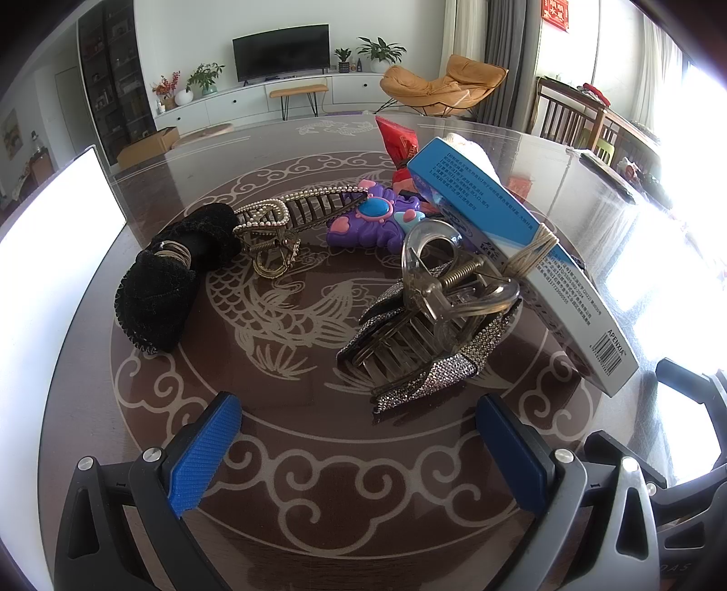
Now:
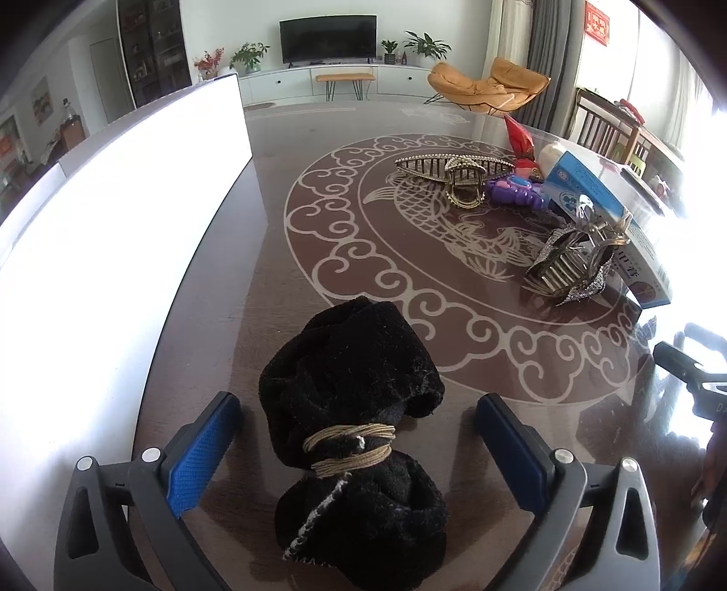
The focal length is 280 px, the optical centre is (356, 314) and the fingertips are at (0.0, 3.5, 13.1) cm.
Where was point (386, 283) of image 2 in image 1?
[162, 390]
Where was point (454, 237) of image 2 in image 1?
[251, 317]
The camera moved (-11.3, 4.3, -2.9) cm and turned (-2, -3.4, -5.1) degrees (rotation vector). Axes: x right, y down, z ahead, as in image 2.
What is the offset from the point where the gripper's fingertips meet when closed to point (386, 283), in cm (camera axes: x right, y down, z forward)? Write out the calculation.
Same point in image 1: (162, 390)
Lens distortion: too large to triangulate
Depth ≈ 15.3 cm
Right of the camera = (x - centre x) * depth / focal length = (386 - 356) * 15.3 / 280 = 1.6 cm
Down from the camera = (y - centre y) * depth / focal length = (283 - 314) * 15.3 / 280 = -1.7 cm
From the fingertips = (right, down, depth) - fingertips = (1.6, -1.7, 15.3) - (0.0, 3.5, 13.1) = (1.6, -5.2, 2.2) cm
Is that point where the fingertips would close? no
